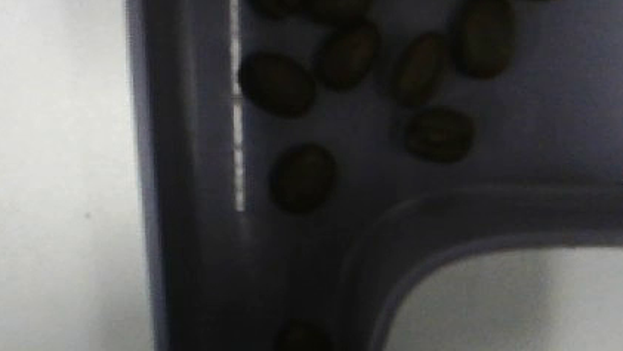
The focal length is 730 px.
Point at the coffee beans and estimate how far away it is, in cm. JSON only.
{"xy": [349, 49], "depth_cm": 11.6}
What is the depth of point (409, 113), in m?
0.123
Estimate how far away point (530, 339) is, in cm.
12.9
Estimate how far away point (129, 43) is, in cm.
11.6
